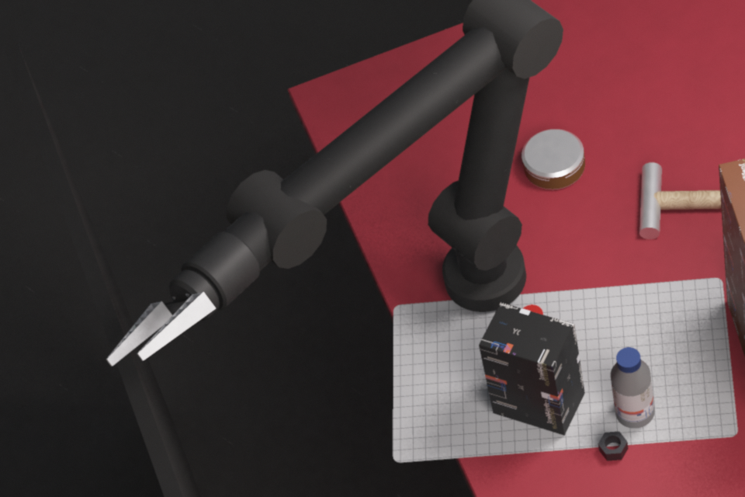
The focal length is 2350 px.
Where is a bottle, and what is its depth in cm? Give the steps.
Location: (632, 389)
Endpoints: (612, 390), (651, 385)
Size in pixels = sqrt((651 - 612)**2 + (390 - 385)**2) = 39 px
Actual size ~ 4.8 cm
Depth = focal length * actual size / size in pixels = 2350 * 4.8 / 39 = 289.2 cm
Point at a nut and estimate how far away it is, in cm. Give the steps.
Location: (610, 439)
Endpoints: (598, 447), (627, 444)
Size in pixels = sqrt((627 - 598)**2 + (447 - 444)**2) = 29 px
Actual size ~ 3.6 cm
Depth = focal length * actual size / size in pixels = 2350 * 3.6 / 29 = 291.7 cm
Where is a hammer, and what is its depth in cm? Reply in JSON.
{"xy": [667, 200], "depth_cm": 315.2}
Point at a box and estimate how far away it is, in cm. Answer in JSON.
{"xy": [532, 368], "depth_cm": 288.3}
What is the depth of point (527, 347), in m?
2.881
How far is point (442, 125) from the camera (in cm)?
332.2
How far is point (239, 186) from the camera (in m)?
2.831
